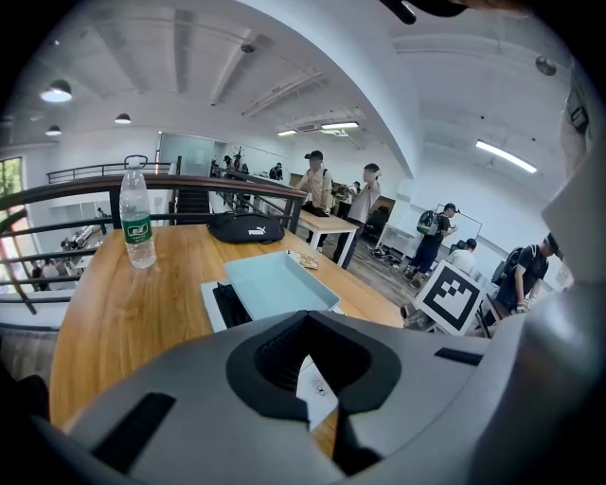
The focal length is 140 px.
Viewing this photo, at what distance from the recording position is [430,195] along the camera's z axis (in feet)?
9.486

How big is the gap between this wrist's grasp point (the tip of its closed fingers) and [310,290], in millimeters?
209

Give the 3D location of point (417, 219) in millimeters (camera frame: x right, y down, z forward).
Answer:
(3007, -603, 3239)

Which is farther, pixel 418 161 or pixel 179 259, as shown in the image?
pixel 418 161

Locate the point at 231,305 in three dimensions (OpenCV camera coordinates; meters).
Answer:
(-0.147, 0.128, 0.256)

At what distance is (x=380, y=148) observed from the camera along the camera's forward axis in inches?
146.05

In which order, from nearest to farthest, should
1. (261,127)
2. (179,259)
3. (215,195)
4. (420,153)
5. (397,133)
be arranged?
(179,259) < (397,133) < (420,153) < (215,195) < (261,127)

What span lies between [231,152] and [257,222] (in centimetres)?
579.9

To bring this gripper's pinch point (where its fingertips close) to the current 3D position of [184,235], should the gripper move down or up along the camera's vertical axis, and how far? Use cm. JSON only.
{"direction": "up", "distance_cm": 8.3}

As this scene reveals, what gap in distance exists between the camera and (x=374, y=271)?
248.4 centimetres

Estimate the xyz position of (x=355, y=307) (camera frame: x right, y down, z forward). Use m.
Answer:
(0.174, 0.225, 0.449)

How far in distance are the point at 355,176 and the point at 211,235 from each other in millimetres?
4790

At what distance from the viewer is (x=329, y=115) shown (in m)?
3.447

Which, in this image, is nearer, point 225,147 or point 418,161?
point 418,161

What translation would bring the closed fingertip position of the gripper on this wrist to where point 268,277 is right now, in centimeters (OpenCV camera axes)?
(-9.3, 3.0, 21.5)

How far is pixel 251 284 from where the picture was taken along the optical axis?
0.293 meters

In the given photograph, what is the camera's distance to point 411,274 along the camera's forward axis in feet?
8.152

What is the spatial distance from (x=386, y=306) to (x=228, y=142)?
20.817 ft

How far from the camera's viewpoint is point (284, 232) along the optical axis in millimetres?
818

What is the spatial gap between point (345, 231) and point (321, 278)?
1141mm

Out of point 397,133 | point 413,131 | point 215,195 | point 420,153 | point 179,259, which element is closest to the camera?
point 179,259

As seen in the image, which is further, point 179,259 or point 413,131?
point 413,131

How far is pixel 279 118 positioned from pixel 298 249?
6022 mm

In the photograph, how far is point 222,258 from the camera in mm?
498

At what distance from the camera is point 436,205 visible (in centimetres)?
281.3

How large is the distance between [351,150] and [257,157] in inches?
142.95

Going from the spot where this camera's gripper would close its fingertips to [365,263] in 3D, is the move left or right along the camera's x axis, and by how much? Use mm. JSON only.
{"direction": "right", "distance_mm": 1202}
